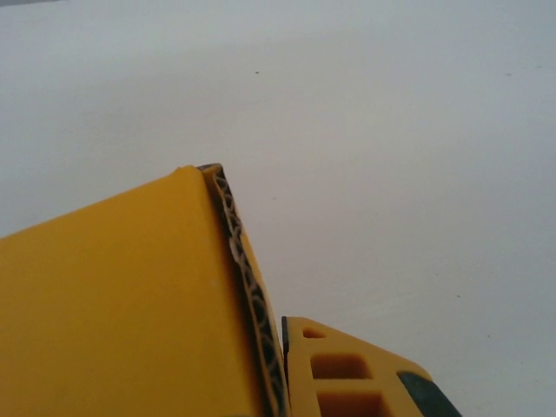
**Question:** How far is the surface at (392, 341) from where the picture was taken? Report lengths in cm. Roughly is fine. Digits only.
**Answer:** 18

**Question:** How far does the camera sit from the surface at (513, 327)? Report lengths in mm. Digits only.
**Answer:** 186

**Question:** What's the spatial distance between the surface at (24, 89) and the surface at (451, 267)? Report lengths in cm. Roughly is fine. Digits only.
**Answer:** 31

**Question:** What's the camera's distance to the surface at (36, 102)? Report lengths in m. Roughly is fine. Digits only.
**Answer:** 0.24

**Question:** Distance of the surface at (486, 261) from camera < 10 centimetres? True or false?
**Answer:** false

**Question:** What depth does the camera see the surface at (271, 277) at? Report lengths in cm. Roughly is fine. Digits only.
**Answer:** 19

